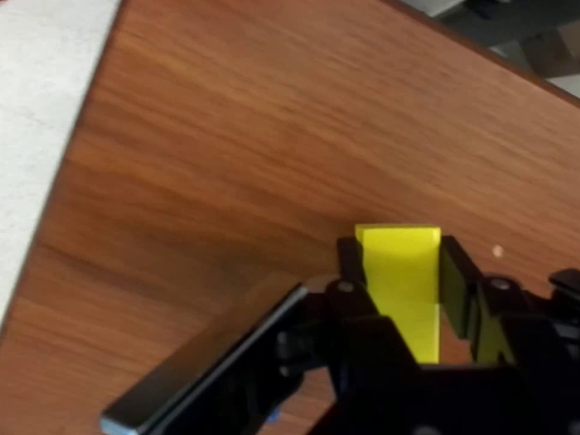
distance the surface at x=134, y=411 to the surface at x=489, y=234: 167 mm
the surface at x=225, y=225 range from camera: 190 mm
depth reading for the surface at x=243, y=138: 182 mm
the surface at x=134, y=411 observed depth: 84 mm
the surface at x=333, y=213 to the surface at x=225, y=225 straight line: 46 mm
